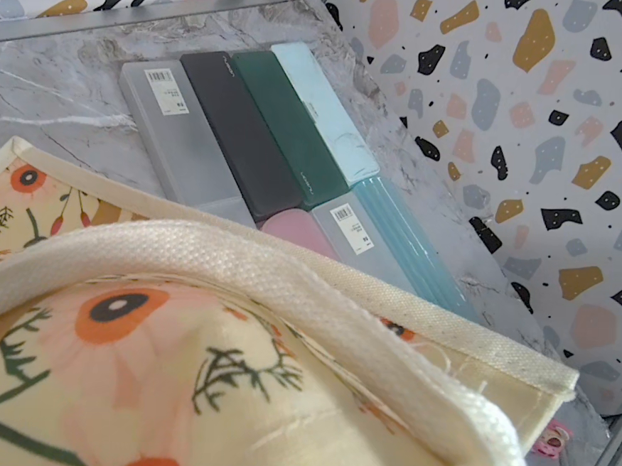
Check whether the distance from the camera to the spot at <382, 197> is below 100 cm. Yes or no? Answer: yes
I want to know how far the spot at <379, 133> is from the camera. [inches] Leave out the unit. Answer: 29.0
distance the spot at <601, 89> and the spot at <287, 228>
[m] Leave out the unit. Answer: 0.427
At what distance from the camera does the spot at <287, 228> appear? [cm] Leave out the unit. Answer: 52.3
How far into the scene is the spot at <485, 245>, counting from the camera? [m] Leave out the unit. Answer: 0.828
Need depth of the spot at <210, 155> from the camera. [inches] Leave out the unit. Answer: 19.8
